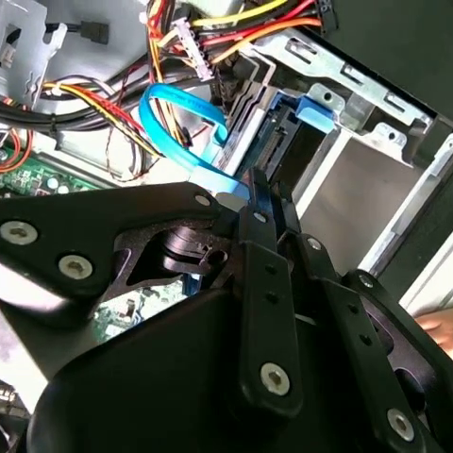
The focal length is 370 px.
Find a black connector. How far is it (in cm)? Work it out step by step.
Pixel: (96, 32)
Edges: (80, 30), (109, 35)
Apparent size = √((109 - 80)² + (35 - 30)²) = 29 px
Physical size ≈ 2.0 cm
Distance from the camera = focal length · physical size / apparent size = 370 · 2.0 / 29 = 25.5 cm
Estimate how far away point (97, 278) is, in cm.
6.9
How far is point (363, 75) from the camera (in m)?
0.147
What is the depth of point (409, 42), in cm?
13.9
